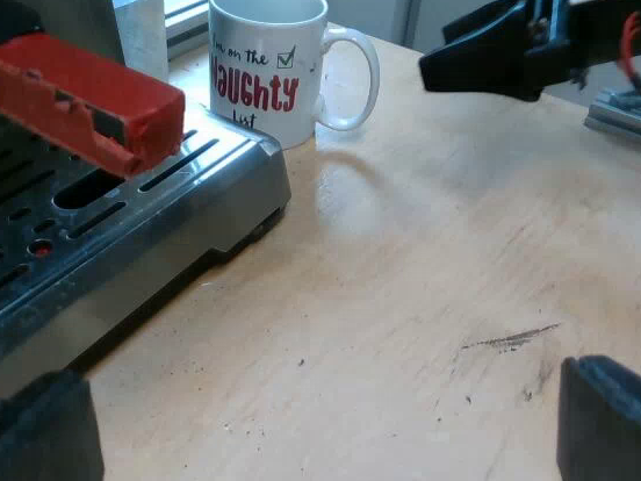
i need the depth for the point at (167, 339)
[A] 63.9 cm [B] 36.4 cm
Answer: B
Quick one: depth of the point at (117, 242)?
[A] 16.1 cm [B] 7.7 cm [C] 33.7 cm
Answer: C
Which one is less deep in the scene, the point at (570, 264) or the point at (16, 158)?
[A] the point at (16, 158) [B] the point at (570, 264)
Answer: A
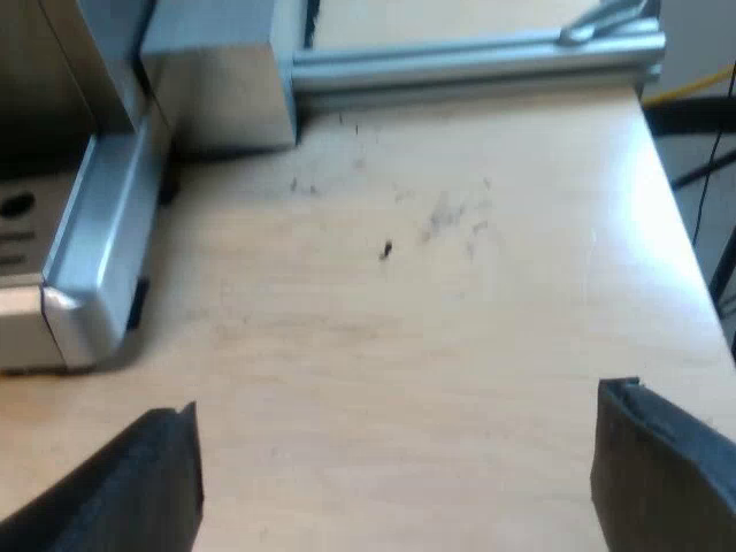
i need the depth for the point at (668, 312)
[A] 35.6 cm [B] 51.3 cm
Answer: A
Quick one: depth of the point at (128, 31)?
[A] 76.8 cm [B] 21.5 cm [C] 40.7 cm
Answer: C
Which one is less deep in the scene, the point at (271, 465) or the point at (508, 125)?
[A] the point at (508, 125) [B] the point at (271, 465)
Answer: B
